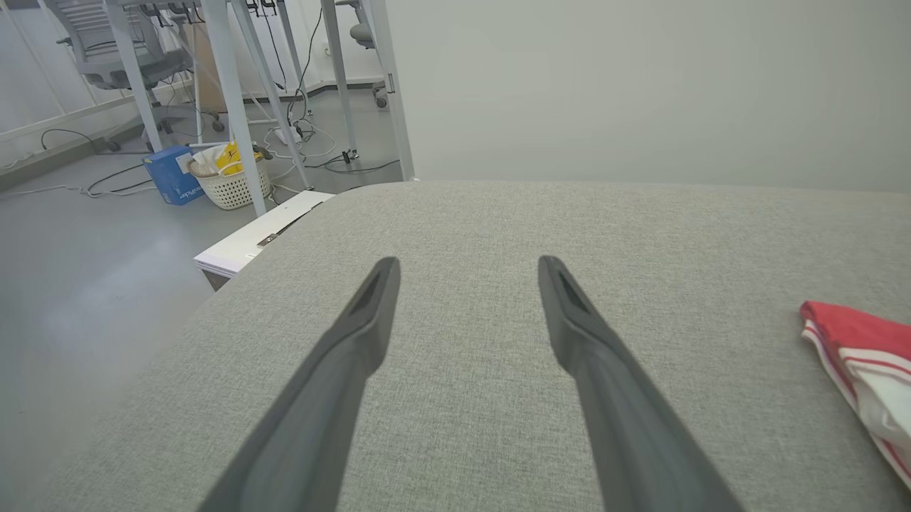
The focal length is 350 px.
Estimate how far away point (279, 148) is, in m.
1.915
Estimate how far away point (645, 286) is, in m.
0.255
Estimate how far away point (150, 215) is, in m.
1.487
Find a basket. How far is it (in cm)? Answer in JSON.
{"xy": [225, 189], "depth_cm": 131.1}
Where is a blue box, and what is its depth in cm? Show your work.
Position in the image: (166, 162)
Edge pixels: (165, 149), (186, 202)
Size in pixels = sqrt((186 - 165)**2 + (202 - 149)**2) = 57 px
Real size ~ 21.9 cm
Depth = focal length * real size / size in pixels = 350 * 21.9 / 57 = 134.5 cm
